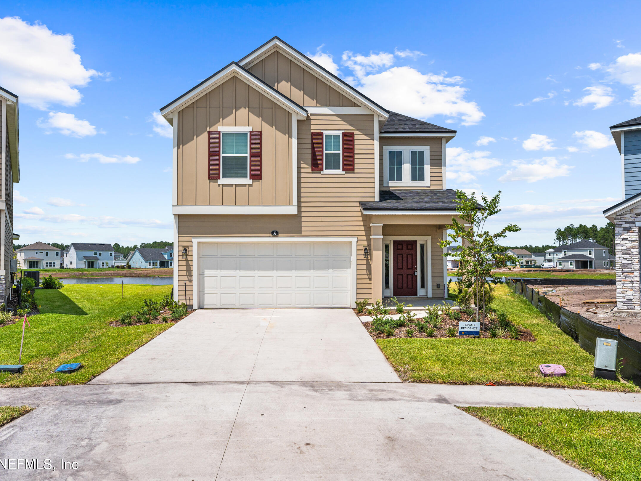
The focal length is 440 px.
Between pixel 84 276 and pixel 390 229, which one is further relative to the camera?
pixel 84 276

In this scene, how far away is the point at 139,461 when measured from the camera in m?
4.57

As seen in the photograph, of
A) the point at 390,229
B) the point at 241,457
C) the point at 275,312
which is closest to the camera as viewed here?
the point at 241,457

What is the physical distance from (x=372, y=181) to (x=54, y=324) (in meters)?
10.7

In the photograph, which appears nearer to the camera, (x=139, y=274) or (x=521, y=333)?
(x=521, y=333)

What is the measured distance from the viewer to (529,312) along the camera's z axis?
15.0 metres

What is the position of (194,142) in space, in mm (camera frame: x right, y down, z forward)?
(-4186, -3274, 14608)

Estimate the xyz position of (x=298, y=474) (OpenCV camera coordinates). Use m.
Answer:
(-0.21, 2.28, 4.29)

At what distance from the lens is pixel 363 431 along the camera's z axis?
17.5 feet

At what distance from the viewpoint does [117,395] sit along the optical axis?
6645mm

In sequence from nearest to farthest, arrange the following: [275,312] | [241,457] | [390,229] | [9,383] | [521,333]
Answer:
[241,457] < [9,383] < [521,333] < [275,312] < [390,229]

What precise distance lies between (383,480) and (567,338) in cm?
833

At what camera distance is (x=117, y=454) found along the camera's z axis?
4.71 m

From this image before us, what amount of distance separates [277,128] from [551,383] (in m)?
11.0

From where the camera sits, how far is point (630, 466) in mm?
4505

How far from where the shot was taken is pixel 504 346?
31.8 feet

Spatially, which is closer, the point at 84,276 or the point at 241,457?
the point at 241,457

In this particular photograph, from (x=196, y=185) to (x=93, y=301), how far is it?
30.1 feet

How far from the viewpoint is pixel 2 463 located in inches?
180

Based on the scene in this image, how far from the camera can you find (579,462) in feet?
15.1

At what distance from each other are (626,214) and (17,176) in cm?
2713

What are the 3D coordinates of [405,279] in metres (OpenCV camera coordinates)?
(3.29, 1.50, 16.98)

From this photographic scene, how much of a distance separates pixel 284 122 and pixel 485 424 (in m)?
11.6
